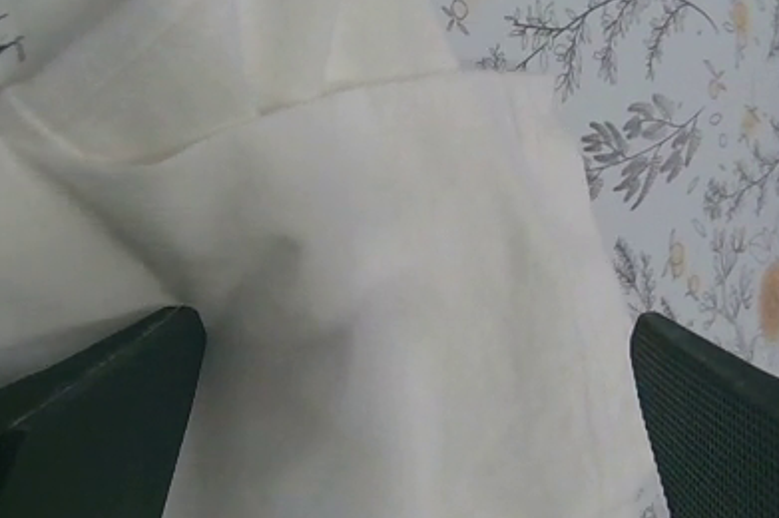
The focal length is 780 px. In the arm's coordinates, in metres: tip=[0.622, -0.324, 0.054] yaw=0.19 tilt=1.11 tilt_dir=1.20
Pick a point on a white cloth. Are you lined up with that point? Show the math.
White cloth: at (401, 517)
Going straight down, the gripper lands at: (321, 313)
Gap right in the image ≈ 0.021 m
Gap up in the image ≈ -0.049 m
Image right, in the arm's axes = (cos(yaw), sin(yaw)) = (cos(0.19), sin(0.19)) = (0.982, 0.189)
Image up, in the arm's axes = (-sin(yaw), cos(yaw)) = (-0.189, 0.982)
Move = gap right × image right + gap up × image up = 0.021 × (0.982, 0.189) + (-0.049) × (-0.189, 0.982) = (0.030, -0.044) m
New position = tip + move = (0.622, -0.324) + (0.030, -0.044) = (0.652, -0.368) m
Distance to move = √(0.030² + (-0.044)²) = 0.053 m
Lined up (within 0.02 m)? 0.053 ≥ 0.02, so no
